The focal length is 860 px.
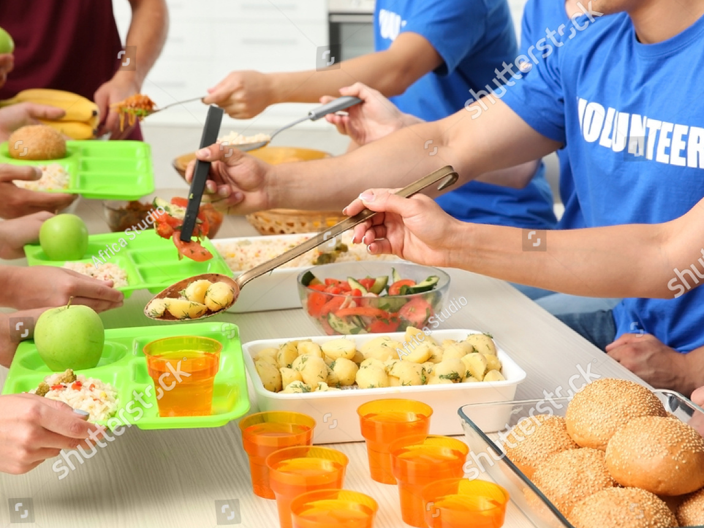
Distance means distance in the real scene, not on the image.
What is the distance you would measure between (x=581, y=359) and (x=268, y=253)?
660 millimetres

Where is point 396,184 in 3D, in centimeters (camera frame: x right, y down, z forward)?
(10, -18, 191)

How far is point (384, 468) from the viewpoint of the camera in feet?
3.45

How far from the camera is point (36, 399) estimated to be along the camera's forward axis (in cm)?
98

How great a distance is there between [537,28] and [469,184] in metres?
0.44

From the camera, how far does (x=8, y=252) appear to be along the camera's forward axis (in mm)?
1720

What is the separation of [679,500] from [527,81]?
1110mm

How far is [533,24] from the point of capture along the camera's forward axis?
87.9 inches

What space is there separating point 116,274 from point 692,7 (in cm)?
114

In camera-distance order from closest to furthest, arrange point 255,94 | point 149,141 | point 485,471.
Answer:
point 485,471
point 255,94
point 149,141

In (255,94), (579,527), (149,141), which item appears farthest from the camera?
(149,141)

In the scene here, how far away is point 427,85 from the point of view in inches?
98.6

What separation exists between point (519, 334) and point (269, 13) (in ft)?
16.4

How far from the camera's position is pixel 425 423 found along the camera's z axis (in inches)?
40.7

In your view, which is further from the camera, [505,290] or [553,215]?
[553,215]

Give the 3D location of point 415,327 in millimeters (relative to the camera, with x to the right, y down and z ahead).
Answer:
(101, 101, 1373)

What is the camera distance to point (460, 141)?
1865mm

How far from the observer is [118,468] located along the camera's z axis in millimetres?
1104

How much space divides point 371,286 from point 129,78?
144 centimetres

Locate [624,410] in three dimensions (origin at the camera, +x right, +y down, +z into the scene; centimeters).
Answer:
(31, 17, 100)

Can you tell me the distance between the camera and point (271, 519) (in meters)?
0.98

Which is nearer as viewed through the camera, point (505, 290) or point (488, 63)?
point (505, 290)

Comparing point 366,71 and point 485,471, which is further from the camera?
point 366,71
